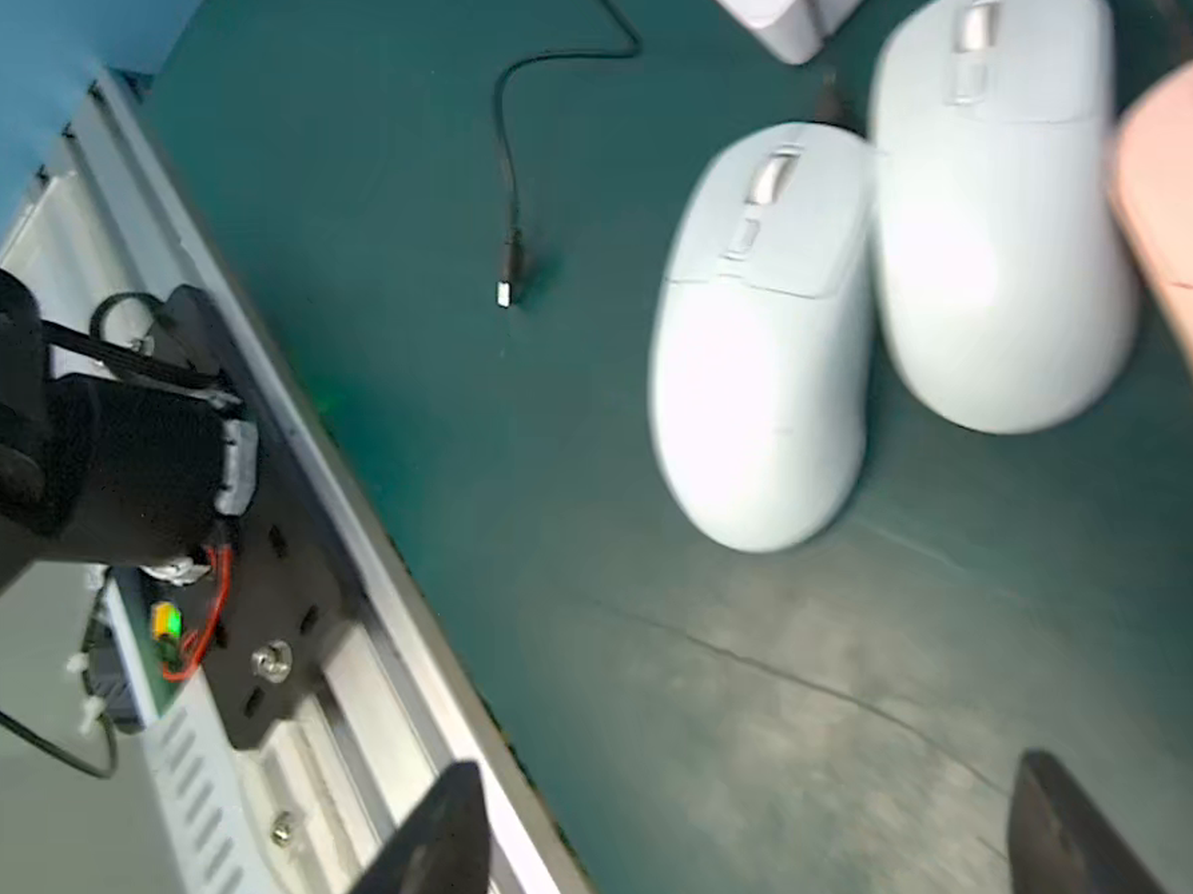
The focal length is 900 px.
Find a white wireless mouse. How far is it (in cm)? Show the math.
Location: (760, 348)
Opposite edges: (748, 551), (774, 127)
Span in pixels = sqrt((774 - 748)^2 + (551 - 127)^2) = 425 px
True span: about 11.1 cm
Distance = focal length * true span / span in pixels = 900 * 11.1 / 425 = 23.5 cm
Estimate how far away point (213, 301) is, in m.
0.418
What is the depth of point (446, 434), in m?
0.321
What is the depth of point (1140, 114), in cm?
20.5
